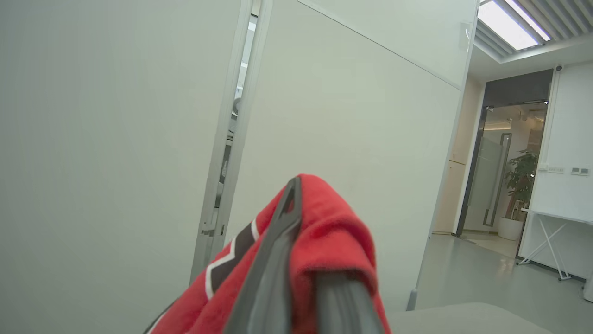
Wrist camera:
**Question:** distance from camera to the surface at (217, 30)?
**Answer:** 61.2 centimeters.

**Question:** please estimate depth for the surface at (501, 269)
**Answer:** 228.1 centimeters.

**Question:** Compared with the surface at (482, 184), is the surface at (241, 146) farther from the camera? (Y/N)
**Answer:** N.

**Question:** From the camera, how far is the surface at (238, 142)?
**Answer:** 67.3 centimeters.

**Question:** Could you work out the distance between the surface at (501, 269) and the surface at (217, 30)?
**Answer:** 322.1 centimeters.

**Question:** Distance of the surface at (53, 312) from the lens?
**Answer:** 53.4 centimeters.

**Question:** Camera-to-surface at (43, 106) range?
**Answer:** 49.0 centimeters.

